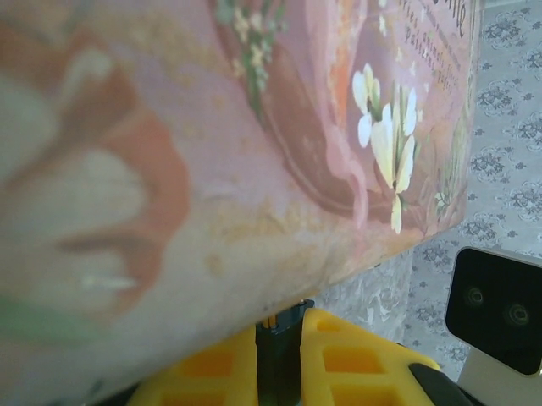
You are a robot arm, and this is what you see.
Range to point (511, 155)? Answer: Around 561 millimetres
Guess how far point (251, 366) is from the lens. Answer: Around 61 millimetres
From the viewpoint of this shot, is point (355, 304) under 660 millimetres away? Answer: Yep
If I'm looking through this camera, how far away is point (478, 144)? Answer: Around 589 millimetres
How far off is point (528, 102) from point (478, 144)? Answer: Around 96 millimetres
